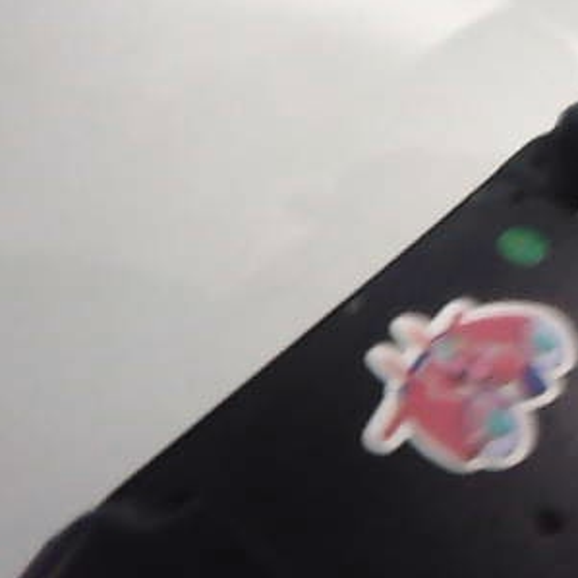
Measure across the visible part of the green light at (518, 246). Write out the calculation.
Real size ≈ 1.2 cm
Opposite edges: (497, 246), (548, 246)
Size in the image = 548 - 497 = 51 px
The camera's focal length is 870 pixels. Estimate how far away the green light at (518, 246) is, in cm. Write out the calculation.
Distance = focal length * real size / size in the image = 870 * 1.2 / 51 = 20.5 cm
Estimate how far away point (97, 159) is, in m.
0.192
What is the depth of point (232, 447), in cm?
14.0
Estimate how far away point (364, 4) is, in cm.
25.9
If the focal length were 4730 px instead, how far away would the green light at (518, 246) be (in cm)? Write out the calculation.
Distance = focal length * real size / size in the image = 4730 * 1.2 / 51 = 111.3 cm
